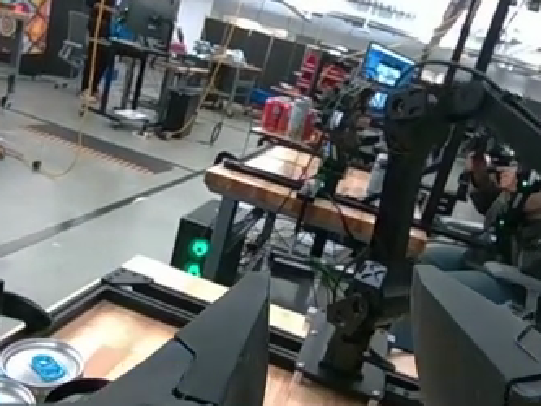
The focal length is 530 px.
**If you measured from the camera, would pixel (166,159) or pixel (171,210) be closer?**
pixel (171,210)

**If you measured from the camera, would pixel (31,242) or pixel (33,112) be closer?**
pixel (31,242)

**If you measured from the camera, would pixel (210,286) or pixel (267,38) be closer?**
pixel (210,286)

